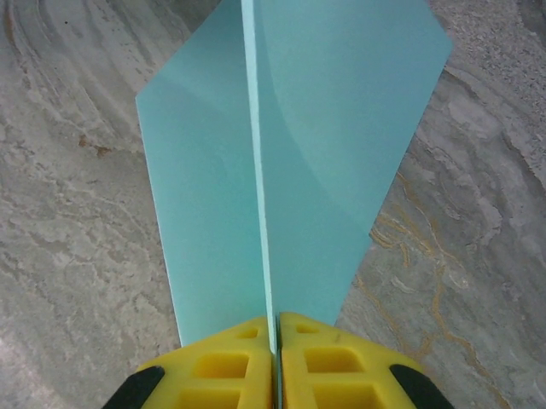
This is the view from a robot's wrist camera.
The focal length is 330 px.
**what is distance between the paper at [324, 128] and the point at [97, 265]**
The Euclidean distance from the paper at [324, 128] to the point at [97, 265] measures 3.5 inches.

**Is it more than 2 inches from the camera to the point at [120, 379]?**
Yes.

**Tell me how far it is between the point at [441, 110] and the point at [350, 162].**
The point at [350, 162] lies at a distance from the point at [441, 110] of about 2.1 inches.

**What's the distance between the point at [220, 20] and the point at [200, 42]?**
Taking depth into account, the point at [220, 20] and the point at [200, 42] are 0.6 inches apart.

